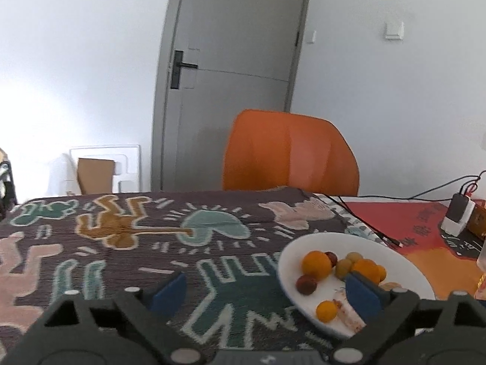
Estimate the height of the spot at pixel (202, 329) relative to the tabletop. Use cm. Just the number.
0.0
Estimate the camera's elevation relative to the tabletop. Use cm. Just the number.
22.4
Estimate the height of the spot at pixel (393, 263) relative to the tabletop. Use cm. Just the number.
3.2
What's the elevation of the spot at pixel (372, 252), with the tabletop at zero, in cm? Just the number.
3.1
